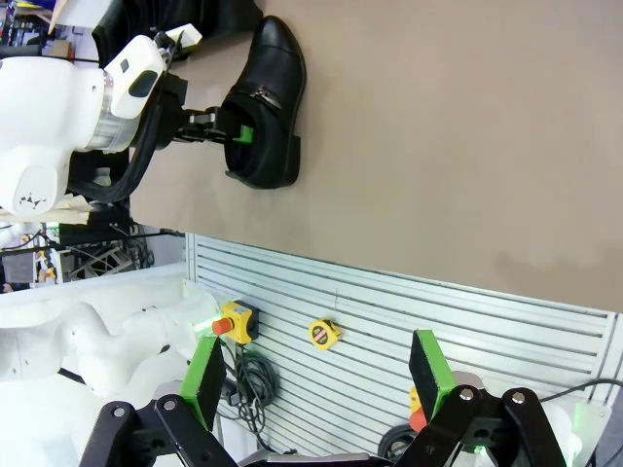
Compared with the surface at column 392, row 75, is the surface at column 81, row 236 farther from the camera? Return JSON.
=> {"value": true}
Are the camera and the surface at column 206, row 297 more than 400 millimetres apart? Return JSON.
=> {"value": true}
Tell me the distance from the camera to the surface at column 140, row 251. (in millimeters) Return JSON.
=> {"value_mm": 2890}
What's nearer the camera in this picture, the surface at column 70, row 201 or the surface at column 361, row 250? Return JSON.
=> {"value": "surface at column 361, row 250"}
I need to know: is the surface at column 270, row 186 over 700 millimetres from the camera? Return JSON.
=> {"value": false}
